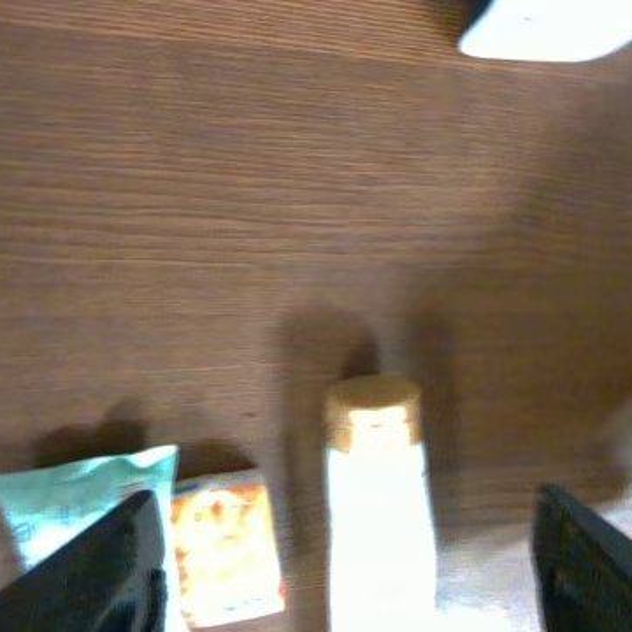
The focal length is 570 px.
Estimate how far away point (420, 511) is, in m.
0.282
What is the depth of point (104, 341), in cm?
27.9
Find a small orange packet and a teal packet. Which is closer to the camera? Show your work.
Small orange packet: at (227, 552), depth ≈ 28.4 cm
Teal packet: at (55, 499), depth ≈ 25.6 cm
Depths: 25.6 < 28.4
Closer: teal packet
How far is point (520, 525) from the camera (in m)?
0.366
